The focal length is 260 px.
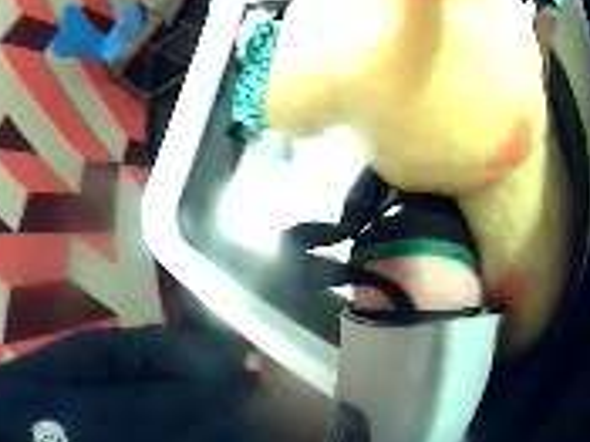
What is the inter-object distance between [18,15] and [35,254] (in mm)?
1736

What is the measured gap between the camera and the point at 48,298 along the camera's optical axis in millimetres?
809

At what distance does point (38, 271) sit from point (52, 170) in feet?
2.11

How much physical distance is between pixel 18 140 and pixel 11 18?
1.01 metres

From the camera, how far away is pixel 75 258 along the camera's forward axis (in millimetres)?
1013

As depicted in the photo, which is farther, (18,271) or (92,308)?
(92,308)

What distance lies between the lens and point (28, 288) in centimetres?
73.0

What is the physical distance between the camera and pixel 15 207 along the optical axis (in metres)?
0.76

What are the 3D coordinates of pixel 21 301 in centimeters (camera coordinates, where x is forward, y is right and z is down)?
(68.5, -100.0, 44.8)

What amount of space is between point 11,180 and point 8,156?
15.4 centimetres

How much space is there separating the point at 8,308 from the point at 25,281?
15.0 cm

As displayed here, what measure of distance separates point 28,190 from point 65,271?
48.8 centimetres

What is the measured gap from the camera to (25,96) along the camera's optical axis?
2.823 feet

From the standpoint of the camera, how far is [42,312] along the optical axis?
2.489 feet

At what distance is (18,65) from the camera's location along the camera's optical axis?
0.79 meters

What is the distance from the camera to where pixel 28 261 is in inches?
30.09

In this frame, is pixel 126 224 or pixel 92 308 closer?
pixel 92 308

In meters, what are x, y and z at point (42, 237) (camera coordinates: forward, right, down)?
(0.864, -1.130, 0.177)

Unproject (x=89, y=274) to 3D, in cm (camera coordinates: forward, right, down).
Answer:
(105.7, -95.5, 34.6)

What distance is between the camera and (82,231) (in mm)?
1111
